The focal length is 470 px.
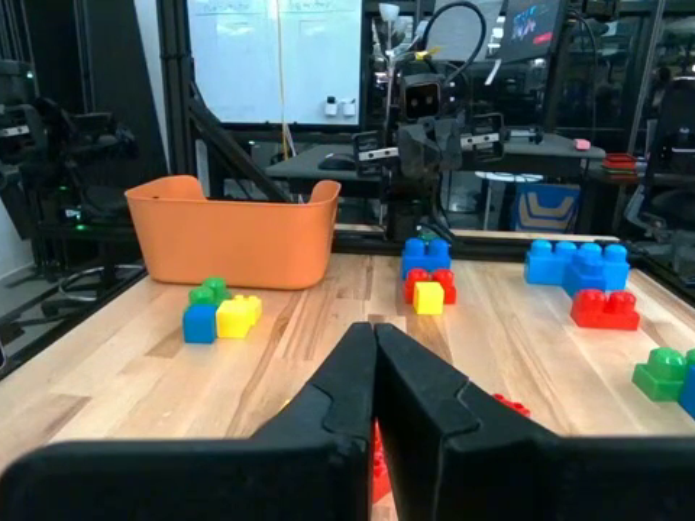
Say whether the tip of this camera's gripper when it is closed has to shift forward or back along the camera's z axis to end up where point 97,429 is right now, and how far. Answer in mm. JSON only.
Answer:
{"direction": "forward", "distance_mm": 241}

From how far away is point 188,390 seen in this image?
402 mm

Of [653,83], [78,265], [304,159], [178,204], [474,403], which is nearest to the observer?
[474,403]

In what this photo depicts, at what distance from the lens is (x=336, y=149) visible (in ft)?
4.983

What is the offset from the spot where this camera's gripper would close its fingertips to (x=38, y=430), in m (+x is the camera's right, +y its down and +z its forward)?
(-0.242, 0.110, 0.236)

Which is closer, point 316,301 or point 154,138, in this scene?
point 316,301

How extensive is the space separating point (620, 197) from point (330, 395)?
2.786 meters

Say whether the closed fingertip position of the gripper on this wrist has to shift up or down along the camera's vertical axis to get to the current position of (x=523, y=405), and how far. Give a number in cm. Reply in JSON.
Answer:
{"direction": "down", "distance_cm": 10.5}

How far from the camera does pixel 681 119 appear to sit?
202.4 cm

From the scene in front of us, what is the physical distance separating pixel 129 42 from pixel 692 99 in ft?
9.727

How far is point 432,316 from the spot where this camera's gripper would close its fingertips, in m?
0.464

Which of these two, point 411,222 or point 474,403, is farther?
point 411,222

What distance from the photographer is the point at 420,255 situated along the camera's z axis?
2.109 feet

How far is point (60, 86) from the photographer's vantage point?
2.294 metres

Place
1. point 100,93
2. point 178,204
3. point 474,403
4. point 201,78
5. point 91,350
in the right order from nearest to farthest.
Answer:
1. point 474,403
2. point 91,350
3. point 178,204
4. point 100,93
5. point 201,78

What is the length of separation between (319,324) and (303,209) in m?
0.141

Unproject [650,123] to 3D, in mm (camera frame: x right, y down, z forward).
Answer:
(1360, -614, 2132)

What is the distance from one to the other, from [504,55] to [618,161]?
4.378ft

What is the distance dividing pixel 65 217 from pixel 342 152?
81.8cm

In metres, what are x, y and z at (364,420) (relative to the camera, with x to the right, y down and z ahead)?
(0.002, 0.021, 0.063)

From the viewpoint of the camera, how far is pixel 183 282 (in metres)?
0.624

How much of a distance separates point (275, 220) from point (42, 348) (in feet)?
0.921

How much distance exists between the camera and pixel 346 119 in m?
3.207

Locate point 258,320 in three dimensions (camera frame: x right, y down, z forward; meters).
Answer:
(-0.102, 0.069, 0.533)

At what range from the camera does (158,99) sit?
3.255 m

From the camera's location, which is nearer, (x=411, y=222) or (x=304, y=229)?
(x=304, y=229)

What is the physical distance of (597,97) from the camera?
12.035 feet
